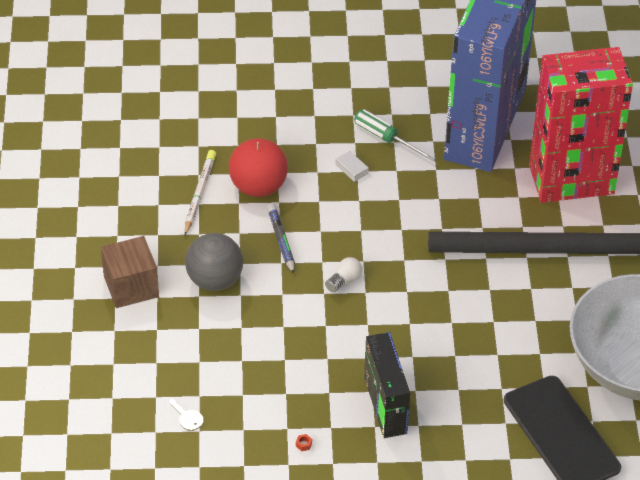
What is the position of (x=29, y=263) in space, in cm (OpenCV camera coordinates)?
(-33.7, 2.7, 251.3)

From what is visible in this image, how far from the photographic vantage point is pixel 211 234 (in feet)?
8.077

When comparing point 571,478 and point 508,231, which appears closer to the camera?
point 571,478

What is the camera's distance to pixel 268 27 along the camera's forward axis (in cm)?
278.2

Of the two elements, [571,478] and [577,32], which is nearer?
[571,478]

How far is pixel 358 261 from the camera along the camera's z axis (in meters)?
2.489

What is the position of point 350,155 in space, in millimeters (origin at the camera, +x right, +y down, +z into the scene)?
(37, -102, 2617)

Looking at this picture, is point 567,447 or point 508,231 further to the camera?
point 508,231

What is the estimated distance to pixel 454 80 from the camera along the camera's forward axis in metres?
2.526

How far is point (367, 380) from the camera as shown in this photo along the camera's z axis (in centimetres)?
238.8

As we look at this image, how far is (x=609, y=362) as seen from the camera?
2420mm

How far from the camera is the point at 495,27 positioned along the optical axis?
248.7 cm

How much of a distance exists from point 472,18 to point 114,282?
0.511 m

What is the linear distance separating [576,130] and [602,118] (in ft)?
0.108

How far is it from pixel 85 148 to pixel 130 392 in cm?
38.0

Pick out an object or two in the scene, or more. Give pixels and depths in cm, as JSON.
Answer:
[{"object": "pencil", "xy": [199, 190], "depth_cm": 257.9}, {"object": "bulb", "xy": [344, 274], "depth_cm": 247.8}]

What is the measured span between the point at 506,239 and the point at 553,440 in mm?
279

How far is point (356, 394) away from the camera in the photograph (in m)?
2.392
